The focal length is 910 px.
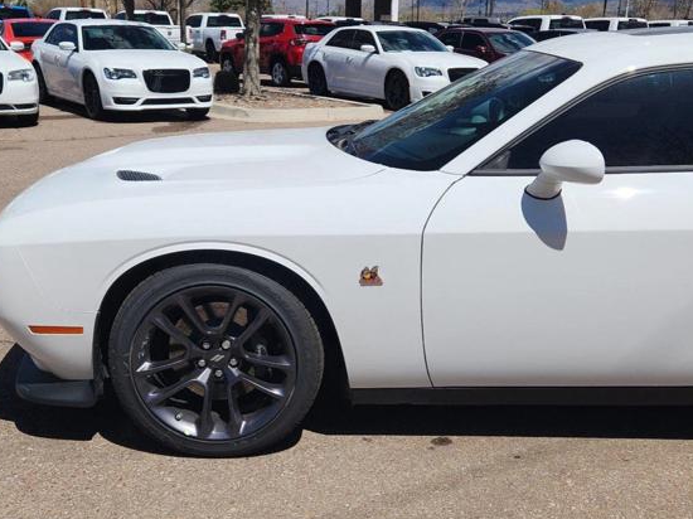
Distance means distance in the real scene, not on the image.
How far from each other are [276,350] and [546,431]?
124 cm

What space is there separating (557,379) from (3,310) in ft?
7.00

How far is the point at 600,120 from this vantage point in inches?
135

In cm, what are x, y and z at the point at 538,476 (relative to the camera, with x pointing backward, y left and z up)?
(-346, -73, -83)

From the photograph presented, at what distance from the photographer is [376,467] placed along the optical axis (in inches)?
138

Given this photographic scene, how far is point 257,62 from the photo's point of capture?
669 inches

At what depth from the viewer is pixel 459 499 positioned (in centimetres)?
330

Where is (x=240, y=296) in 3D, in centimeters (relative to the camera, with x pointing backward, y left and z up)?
(-335, 39, -14)

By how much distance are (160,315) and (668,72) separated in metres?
2.11

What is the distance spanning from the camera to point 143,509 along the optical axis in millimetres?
3221

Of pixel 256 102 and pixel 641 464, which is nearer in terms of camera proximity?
pixel 641 464

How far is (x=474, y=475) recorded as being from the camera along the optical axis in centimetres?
346

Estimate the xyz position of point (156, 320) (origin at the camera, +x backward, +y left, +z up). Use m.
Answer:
(-3.37, 0.70, -0.23)

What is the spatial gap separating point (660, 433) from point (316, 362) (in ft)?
5.08

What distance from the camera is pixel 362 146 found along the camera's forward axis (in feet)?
13.1

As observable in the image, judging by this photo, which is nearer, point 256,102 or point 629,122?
point 629,122

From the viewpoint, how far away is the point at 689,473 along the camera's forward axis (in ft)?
11.5

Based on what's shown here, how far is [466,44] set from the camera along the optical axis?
22.0 metres

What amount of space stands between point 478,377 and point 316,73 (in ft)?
51.8

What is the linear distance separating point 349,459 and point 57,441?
3.96ft
